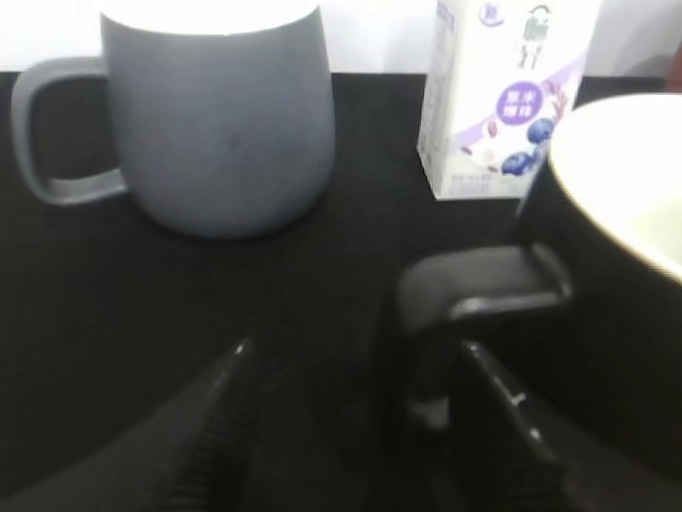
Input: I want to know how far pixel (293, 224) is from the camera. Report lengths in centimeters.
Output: 21.9 cm.
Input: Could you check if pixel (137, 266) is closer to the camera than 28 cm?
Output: Yes.
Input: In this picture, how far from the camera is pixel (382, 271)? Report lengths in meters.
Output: 0.197 m.
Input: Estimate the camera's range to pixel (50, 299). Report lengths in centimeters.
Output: 18.1 cm.
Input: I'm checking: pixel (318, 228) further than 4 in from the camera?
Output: Yes.
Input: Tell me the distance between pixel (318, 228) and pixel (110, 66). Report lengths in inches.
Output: 3.7 in.
